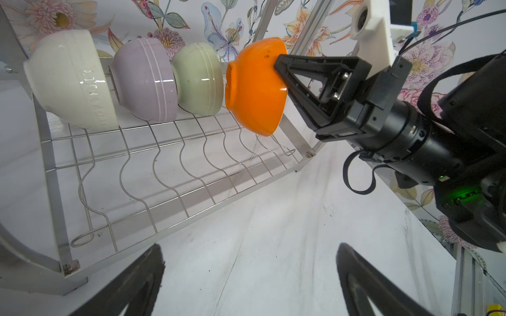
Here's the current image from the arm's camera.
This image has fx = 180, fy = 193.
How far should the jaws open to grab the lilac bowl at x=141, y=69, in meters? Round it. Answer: 0.08 m
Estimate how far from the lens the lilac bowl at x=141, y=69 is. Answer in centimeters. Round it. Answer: 22 cm
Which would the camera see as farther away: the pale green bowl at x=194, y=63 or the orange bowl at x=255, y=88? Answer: the pale green bowl
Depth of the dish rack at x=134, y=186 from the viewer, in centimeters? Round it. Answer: 26 cm
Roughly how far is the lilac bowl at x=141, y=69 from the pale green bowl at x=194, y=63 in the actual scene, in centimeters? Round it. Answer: 7 cm
